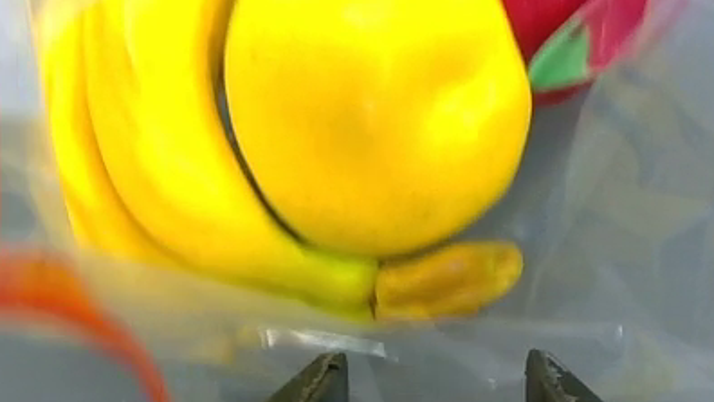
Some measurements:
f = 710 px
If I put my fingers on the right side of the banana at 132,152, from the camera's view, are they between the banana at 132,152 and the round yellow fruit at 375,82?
Yes
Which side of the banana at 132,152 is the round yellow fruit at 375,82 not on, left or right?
Left
